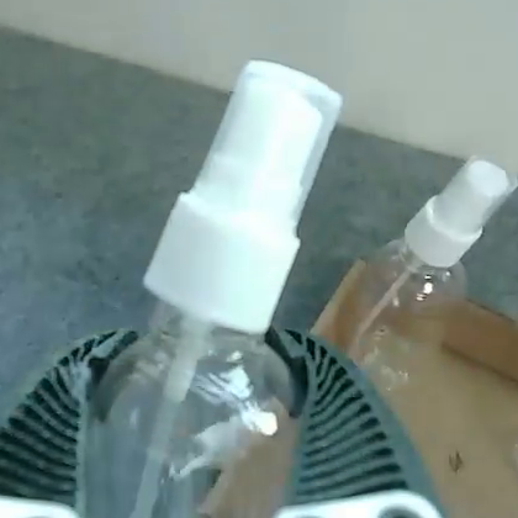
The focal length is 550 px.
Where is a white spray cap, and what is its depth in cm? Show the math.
Location: (444, 230)
Edges: (419, 257), (500, 168)
Span in the image = √((500 − 419)² + (257 − 168)²) = 120 px
Real span ≈ 4.6 cm
Distance from the camera = focal length × real span ÷ span in the image = 550 × 4.6 ÷ 120 = 21.1 cm
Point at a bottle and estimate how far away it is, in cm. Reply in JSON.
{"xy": [413, 279], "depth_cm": 23.1}
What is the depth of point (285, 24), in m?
0.40
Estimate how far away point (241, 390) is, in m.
0.10
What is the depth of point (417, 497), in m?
0.08
